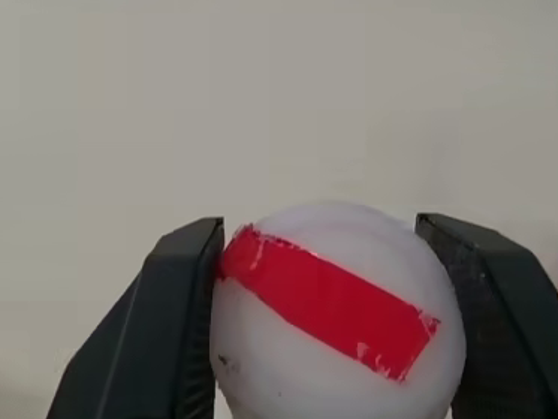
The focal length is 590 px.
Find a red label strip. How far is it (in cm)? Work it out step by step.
Location: (353, 316)
Edges: (227, 248), (420, 352)
Size in the image = sqrt((420 - 227)**2 + (352 - 248)**2) = 219 px
Real size ~ 2.8 cm
Depth = focal length * real size / size in the image = 590 * 2.8 / 219 = 7.5 cm
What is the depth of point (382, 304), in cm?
7.1
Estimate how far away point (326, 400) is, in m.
0.070
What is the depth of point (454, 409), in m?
0.085
